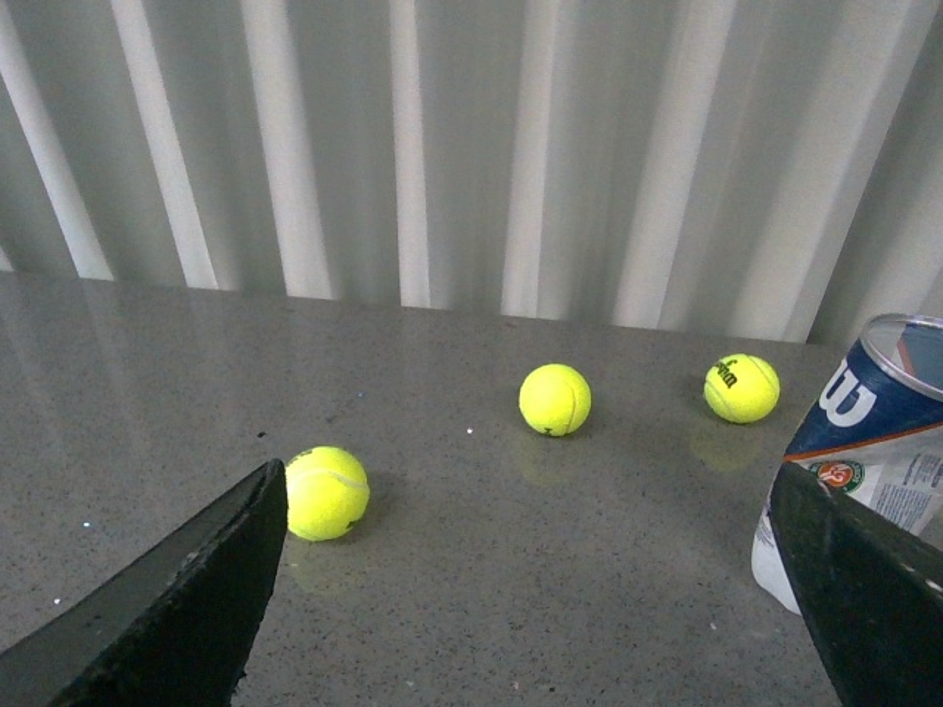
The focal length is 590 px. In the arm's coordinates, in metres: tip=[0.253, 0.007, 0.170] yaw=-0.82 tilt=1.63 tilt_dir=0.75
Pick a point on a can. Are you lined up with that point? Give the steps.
Can: at (870, 444)
Going straight down, the gripper lands: below the picture
Error right in the picture ~ 0.214 m
Error up in the picture ~ 0.186 m
Picture right, in the arm's axes = (cos(yaw), sin(yaw)) = (cos(-0.82), sin(-0.82)) = (0.682, -0.731)
Picture up, in the arm's axes = (-sin(yaw), cos(yaw)) = (0.731, 0.682)
Move = error right * picture right + error up * picture up = 0.214 * (0.682, -0.731) + 0.186 * (0.731, 0.682) = (0.282, -0.030) m
New position = tip + move = (0.253, 0.007) + (0.282, -0.030) = (0.535, -0.023) m
Distance to move = sqrt(0.282**2 + (-0.030)**2) = 0.284 m
Lined up (within 0.02 m)? 0.284 >= 0.02, so no
